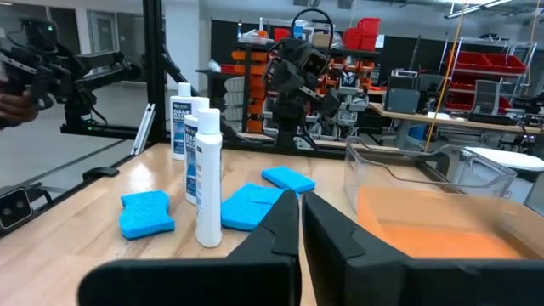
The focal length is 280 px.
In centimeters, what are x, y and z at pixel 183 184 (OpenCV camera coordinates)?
(-17.4, 5.8, 53.3)

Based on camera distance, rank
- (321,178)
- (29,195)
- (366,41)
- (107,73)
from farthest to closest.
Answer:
(366,41) > (107,73) > (321,178) > (29,195)

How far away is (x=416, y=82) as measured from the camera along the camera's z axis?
8.414 ft

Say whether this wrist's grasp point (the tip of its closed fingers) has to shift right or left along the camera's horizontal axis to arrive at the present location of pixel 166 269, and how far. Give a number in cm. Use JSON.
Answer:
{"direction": "left", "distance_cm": 2.4}

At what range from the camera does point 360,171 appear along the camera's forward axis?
17.73 inches

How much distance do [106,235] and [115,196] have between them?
0.373 ft

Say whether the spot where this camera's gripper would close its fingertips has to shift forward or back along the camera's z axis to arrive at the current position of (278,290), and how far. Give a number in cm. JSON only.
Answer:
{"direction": "back", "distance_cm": 7.3}

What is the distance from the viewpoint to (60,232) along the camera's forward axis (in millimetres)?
370

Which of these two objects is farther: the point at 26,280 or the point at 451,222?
the point at 451,222

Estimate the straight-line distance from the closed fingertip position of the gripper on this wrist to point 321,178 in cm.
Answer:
52.8

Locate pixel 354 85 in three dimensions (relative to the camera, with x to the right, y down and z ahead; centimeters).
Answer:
(74.8, -63.8, 253.4)

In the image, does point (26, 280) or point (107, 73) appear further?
point (107, 73)

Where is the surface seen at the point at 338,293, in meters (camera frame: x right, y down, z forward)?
(0.015, 0.032, 0.064)

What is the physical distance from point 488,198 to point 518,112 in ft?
10.684

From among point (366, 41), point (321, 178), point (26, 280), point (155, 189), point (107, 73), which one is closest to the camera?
point (26, 280)

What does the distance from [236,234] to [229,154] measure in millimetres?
341

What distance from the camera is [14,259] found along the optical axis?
0.318 meters

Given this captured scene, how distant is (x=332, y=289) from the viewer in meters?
0.068

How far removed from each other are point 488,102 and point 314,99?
121.98 inches

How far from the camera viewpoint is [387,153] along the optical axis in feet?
2.559

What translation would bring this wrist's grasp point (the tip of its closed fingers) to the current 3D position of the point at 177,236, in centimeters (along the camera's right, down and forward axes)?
(-14.4, 9.5, 27.4)

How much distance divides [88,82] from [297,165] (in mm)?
623

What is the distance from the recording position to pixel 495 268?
36 millimetres

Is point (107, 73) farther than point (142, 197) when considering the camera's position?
Yes

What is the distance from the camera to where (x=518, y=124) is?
2.626m

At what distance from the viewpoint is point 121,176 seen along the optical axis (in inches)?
21.48

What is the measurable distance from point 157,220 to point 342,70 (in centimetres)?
243.3
